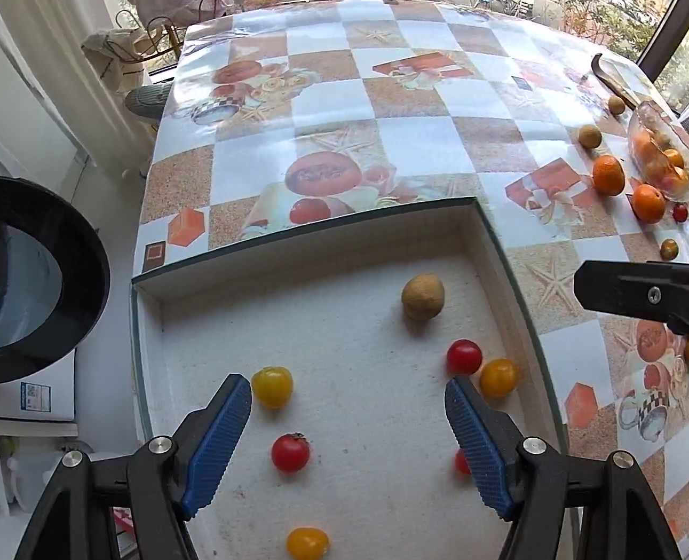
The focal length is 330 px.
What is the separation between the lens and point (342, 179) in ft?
0.732

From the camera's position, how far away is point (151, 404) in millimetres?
144

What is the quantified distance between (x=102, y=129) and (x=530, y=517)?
3.685ft

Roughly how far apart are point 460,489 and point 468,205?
16.6 centimetres

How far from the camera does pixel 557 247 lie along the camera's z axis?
207 mm

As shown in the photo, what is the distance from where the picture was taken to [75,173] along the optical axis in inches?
35.17

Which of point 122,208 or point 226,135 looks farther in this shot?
point 122,208

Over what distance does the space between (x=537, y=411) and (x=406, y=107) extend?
250 mm

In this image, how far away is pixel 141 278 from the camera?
6.31 inches

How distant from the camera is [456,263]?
7.84 inches

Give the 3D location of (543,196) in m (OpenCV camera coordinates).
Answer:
(0.157, -0.068, 0.222)

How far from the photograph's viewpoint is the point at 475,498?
0.147 m

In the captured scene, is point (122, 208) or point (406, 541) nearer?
point (406, 541)

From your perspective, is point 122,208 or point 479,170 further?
point 122,208

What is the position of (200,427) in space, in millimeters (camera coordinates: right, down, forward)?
(-39, 40, 77)

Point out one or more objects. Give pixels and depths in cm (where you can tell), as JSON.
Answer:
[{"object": "shallow white-lined box", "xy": [491, 243], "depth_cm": 17.3}, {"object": "glass dish", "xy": [656, 120]}, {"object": "brown longan", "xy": [422, 296], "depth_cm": 16.9}]

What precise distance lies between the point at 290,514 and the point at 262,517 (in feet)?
0.054

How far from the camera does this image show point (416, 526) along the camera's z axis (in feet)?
0.467
